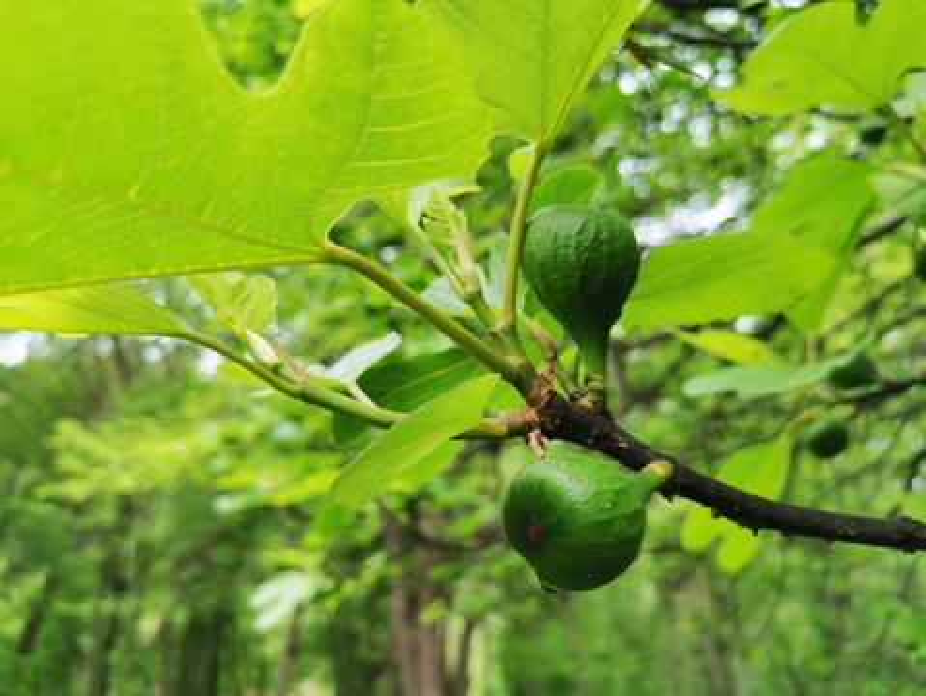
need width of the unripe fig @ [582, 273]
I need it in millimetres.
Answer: 28 millimetres or so.
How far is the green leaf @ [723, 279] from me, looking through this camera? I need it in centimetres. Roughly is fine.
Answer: 38 centimetres from the camera.
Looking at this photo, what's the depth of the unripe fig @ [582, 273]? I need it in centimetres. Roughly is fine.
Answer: 35 centimetres, roughly.
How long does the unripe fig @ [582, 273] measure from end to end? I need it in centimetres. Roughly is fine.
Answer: It's 4 centimetres long.
